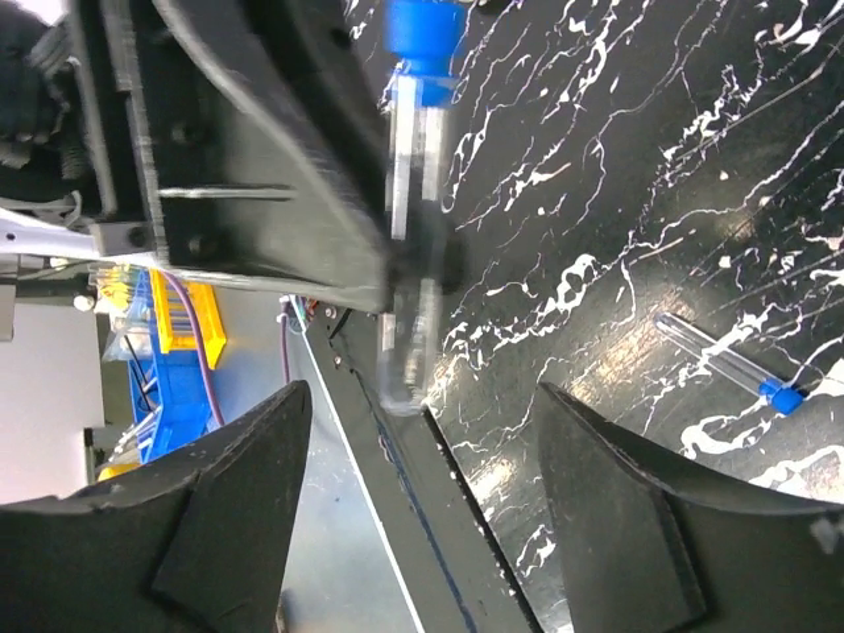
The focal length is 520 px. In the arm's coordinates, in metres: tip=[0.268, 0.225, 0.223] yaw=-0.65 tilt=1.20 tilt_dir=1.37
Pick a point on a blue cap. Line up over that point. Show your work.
Blue cap: at (783, 398)
Spot straight below the gripper: (706, 386)
Error right in the image ≈ 0.040 m
Error up in the image ≈ -0.006 m
Image right, in the arm's axes = (cos(yaw), sin(yaw)) = (cos(-0.65), sin(-0.65)) = (0.796, -0.605)
Image up, in the arm's axes = (-sin(yaw), cos(yaw)) = (0.605, 0.796)
Move = error right · image right + error up · image up = 0.040 · (0.796, -0.605) + (-0.006) · (0.605, 0.796) = (0.028, -0.029) m
New position = tip + move = (0.268, 0.225) + (0.028, -0.029) = (0.296, 0.196) m
Distance to move = √(0.028² + (-0.029)²) = 0.040 m
Lined up before the move (within 0.02 m)? 0.040 ≥ 0.02, so no
